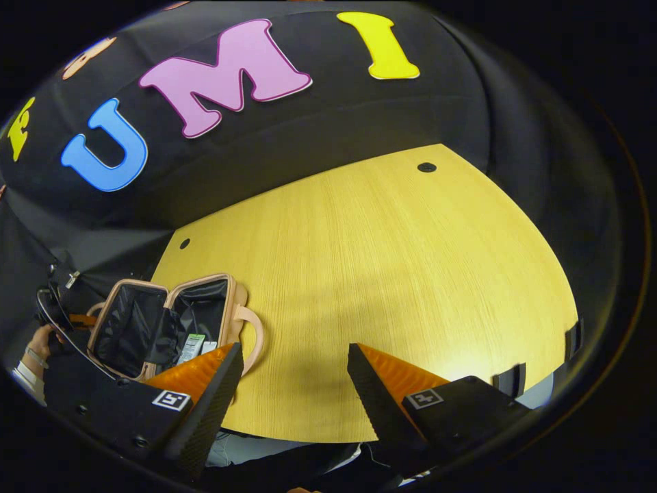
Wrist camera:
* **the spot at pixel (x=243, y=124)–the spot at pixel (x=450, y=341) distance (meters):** 0.679
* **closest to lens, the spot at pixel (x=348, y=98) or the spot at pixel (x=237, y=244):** spot at pixel (x=348, y=98)
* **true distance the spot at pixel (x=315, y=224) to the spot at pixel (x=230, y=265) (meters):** 0.253
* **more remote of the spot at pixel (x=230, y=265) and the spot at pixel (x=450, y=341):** spot at pixel (x=230, y=265)
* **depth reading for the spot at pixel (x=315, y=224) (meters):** 0.528
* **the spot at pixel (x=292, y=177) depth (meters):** 0.651
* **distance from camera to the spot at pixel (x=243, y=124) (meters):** 0.453
